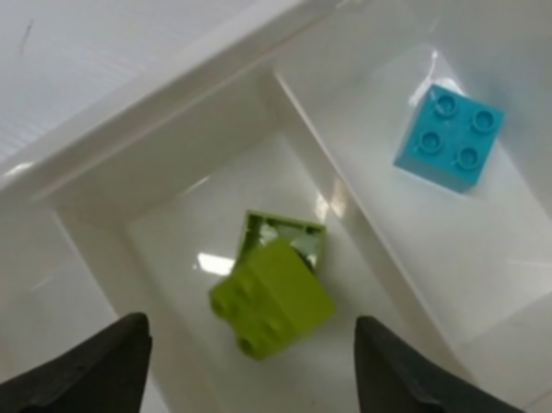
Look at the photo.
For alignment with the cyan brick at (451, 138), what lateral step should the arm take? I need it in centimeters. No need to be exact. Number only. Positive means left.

-8

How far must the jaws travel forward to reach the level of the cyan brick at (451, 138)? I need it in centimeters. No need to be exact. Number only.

9

